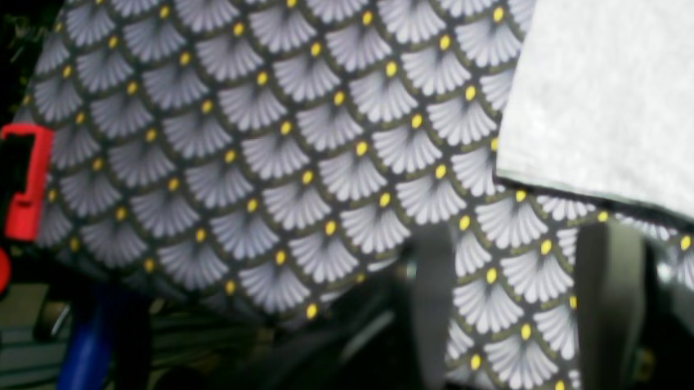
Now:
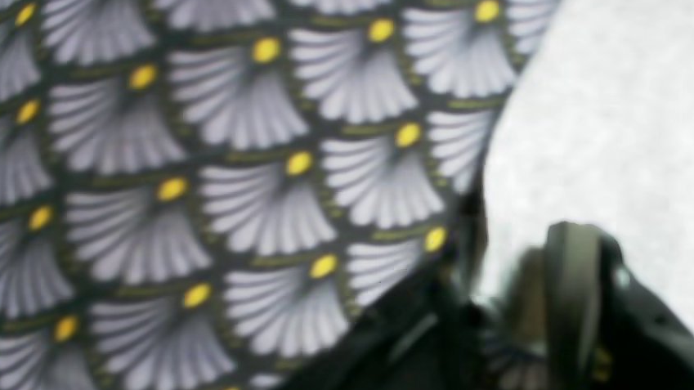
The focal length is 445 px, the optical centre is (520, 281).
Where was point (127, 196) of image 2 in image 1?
[345, 153]
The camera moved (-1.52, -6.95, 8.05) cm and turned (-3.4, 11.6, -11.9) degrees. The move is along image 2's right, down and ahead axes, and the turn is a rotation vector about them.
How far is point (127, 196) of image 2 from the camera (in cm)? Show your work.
In image 1: (345, 153)
Lens distortion: small
With the camera's turn undone = (345, 153) rotated by (3.4, -11.6, 11.9) degrees = (264, 61)
Shift in x = 264 - 127 = 137 px
Pixels from centre = 264 - 520 = -256 px
Depth = (focal length * move right - pixels from centre * move ahead) / shift = (445 * (-1.52) - (-256) * 8.05) / 137 = (-676.4 - (-2060.8)) / 137 = 1384.4 / 137 = 10.1 cm
